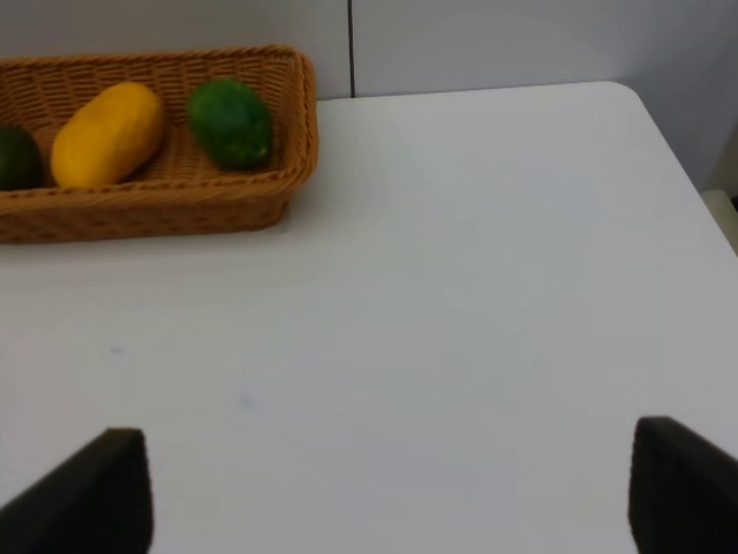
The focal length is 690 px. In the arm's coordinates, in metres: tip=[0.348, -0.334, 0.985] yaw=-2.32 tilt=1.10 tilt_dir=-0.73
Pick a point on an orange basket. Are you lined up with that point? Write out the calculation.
Orange basket: at (151, 212)
Where the gripper would land if lowered straight down: below the picture
Offset right in the picture ≈ -0.172 m
Offset up in the picture ≈ 0.319 m
Picture right, in the arm's axes = (cos(yaw), sin(yaw)) = (cos(-2.32), sin(-2.32)) = (-0.681, -0.732)
Picture up, in the arm's axes = (-sin(yaw), cos(yaw)) = (0.732, -0.681)
Move = offset right × picture right + offset up × picture up = -0.172 × (-0.681, -0.732) + 0.319 × (0.732, -0.681) = (0.351, -0.091) m
New position = tip + move = (0.348, -0.334) + (0.351, -0.091) = (0.699, -0.425) m
Distance to move = √(0.351² + (-0.091)²) = 0.363 m
Lined up (within 0.02 m)? 0.363 ≥ 0.02, so no
